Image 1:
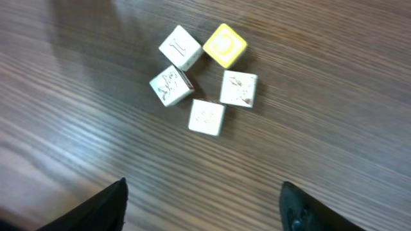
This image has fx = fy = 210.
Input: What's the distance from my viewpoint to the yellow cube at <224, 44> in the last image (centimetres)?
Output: 18.9 centimeters
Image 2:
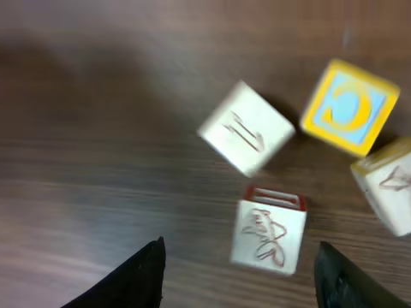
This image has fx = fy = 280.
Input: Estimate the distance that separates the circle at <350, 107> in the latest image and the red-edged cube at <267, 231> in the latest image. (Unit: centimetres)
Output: 6.3 centimeters
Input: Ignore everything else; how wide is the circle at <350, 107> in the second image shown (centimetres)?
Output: 3.0 centimeters
